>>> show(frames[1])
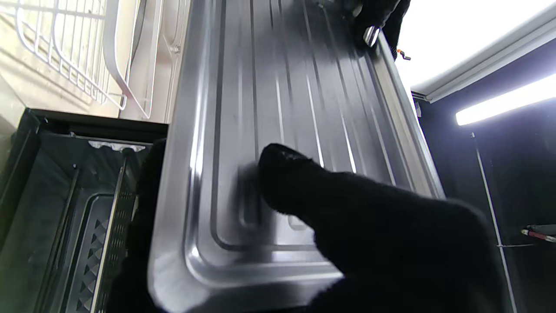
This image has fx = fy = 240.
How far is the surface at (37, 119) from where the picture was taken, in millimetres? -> Approx. 215 mm.
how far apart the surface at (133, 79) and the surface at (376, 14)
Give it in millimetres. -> Approx. 612 mm.
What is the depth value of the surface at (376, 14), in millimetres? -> Approx. 211 mm.
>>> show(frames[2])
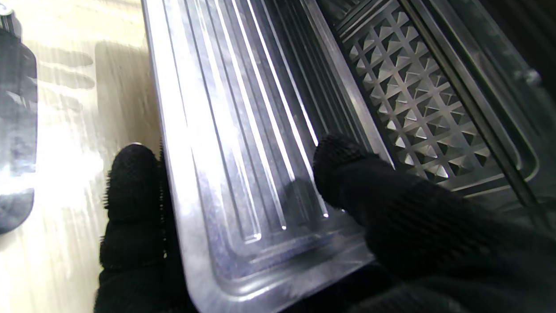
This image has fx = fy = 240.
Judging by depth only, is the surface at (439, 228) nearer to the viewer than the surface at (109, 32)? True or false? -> True.
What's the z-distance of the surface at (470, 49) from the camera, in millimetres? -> Approx. 210 mm.
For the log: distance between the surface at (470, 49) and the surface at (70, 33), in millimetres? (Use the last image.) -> Approx. 313 mm.
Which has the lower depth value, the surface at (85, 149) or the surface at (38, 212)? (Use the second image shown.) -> The surface at (38, 212).
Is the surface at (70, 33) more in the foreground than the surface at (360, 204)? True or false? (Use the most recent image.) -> False.
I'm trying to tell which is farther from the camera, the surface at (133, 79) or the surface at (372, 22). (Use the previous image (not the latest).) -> The surface at (133, 79).
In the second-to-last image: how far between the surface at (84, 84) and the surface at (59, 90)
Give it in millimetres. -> Approx. 60 mm.
